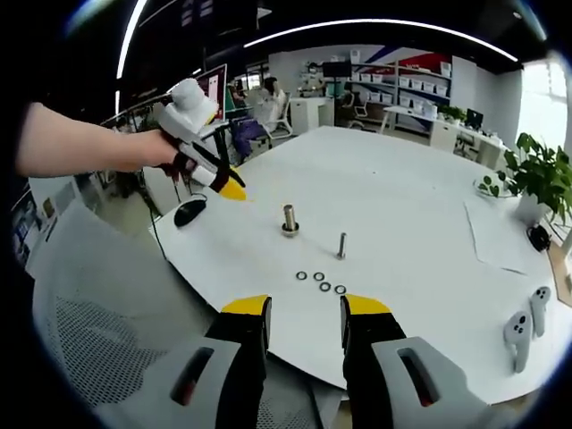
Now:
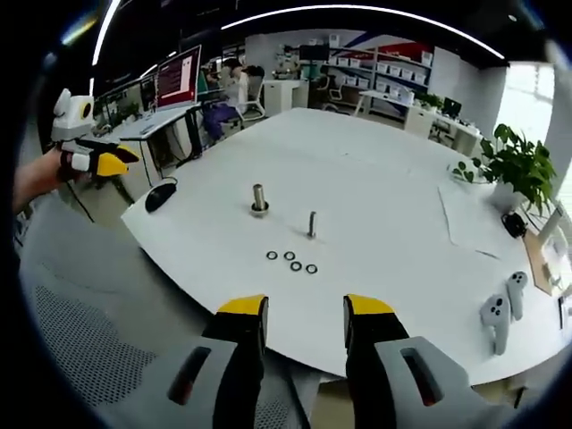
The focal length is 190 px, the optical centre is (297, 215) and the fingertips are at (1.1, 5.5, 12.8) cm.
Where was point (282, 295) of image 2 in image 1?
[310, 315]
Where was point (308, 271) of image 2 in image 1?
[336, 292]
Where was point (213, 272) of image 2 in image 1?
[241, 290]
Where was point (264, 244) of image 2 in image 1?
[293, 264]
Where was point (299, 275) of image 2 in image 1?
[328, 296]
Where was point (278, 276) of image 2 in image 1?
[307, 296]
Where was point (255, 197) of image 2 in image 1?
[285, 218]
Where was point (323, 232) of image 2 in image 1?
[351, 252]
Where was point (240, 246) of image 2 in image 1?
[270, 265]
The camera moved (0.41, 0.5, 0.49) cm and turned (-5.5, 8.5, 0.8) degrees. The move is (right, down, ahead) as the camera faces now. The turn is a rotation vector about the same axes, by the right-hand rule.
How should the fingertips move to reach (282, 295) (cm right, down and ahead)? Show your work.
In image 1: (310, 315)
Lens distortion: small
With the camera's turn undone = (310, 315) rotated by (5.5, -8.5, -0.8) degrees = (283, 293)
Shift in y = 293 − 295 = -2 px, too small to triangulate
Estimated depth ≈ 26.4 cm
Right of the camera ≈ -2.1 cm
Down from the camera ≈ 11.8 cm
Offset = (right, down, depth) − fingertips = (-2.1, 11.8, 26.4) − (1.1, 5.5, 12.8) = (-3.2, 6.3, 13.6) cm
If I closed now, would that point be between the fingertips? no
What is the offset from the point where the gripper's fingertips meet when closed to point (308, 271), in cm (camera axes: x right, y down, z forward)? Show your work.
In image 1: (336, 292)
Lens distortion: small
With the camera's turn undone = (336, 292) rotated by (5.5, -8.5, -0.8) degrees = (307, 270)
Shift in x = 307 − 308 = -1 px, too small to triangulate
Estimated depth ≈ 29.4 cm
Right of the camera ≈ 1.8 cm
Down from the camera ≈ 8.9 cm
Offset = (right, down, depth) − fingertips = (1.8, 8.9, 29.4) − (1.1, 5.5, 12.8) = (0.7, 3.4, 16.6) cm
If I closed now, would that point be between the fingertips? no
